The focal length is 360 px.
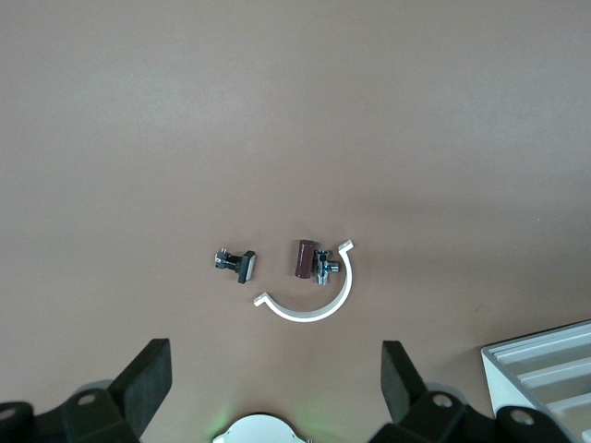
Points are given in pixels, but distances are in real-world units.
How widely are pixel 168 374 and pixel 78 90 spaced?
57.5 cm

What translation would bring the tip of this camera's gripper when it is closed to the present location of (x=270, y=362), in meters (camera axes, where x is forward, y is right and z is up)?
(0.503, -0.043, -0.194)

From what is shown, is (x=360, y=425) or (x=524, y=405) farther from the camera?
(x=360, y=425)

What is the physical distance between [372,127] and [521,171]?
262mm

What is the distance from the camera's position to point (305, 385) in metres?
0.679

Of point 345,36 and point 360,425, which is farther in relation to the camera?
point 360,425

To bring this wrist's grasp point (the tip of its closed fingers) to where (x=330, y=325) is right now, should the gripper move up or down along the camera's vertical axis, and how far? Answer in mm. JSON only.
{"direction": "down", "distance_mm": 120}

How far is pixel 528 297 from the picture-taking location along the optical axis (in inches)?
25.25

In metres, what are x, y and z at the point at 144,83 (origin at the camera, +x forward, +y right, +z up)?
(0.561, -0.243, 0.224)

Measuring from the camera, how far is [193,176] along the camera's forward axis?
23.36 inches

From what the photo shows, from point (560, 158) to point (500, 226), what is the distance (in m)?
0.144

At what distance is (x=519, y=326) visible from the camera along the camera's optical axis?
0.654m

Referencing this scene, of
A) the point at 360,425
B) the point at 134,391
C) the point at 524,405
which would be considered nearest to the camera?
the point at 134,391

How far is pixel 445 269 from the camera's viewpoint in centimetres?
62.9

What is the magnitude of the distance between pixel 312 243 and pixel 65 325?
48.0 cm

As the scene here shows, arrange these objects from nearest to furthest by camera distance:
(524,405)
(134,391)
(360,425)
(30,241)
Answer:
(134,391) → (524,405) → (30,241) → (360,425)

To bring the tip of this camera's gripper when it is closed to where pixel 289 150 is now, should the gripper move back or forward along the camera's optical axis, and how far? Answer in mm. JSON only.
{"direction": "forward", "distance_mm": 420}

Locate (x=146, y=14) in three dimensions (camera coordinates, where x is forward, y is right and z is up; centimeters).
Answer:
(54.0, -23.2, 32.2)

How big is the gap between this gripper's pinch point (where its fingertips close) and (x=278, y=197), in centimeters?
45.1

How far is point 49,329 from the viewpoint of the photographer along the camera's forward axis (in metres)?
0.653

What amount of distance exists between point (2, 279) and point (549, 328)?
39.20 inches

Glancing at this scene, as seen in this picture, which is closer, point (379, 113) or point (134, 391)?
point (134, 391)

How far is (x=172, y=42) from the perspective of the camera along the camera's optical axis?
1.800 ft

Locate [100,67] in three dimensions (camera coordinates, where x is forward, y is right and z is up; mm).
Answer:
(556, -311, 247)

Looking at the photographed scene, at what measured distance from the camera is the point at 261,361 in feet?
2.190

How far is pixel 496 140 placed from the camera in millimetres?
582

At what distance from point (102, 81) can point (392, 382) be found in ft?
2.032
